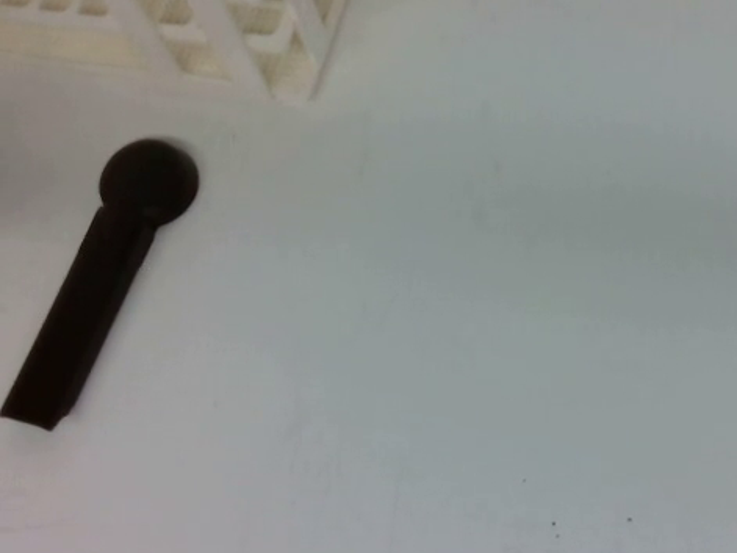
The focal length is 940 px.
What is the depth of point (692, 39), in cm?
46.3
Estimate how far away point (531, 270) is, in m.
0.433
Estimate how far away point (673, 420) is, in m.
0.392
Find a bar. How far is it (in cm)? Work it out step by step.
Pixel: (102, 284)
Edge pixels: (29, 423), (169, 143)
Apparent size = √((169 − 29)² + (423 − 143)²) = 313 px
True size ≈ 14.2 cm
Depth = focal length × true size / apparent size = 940 × 14.2 / 313 = 42.6 cm
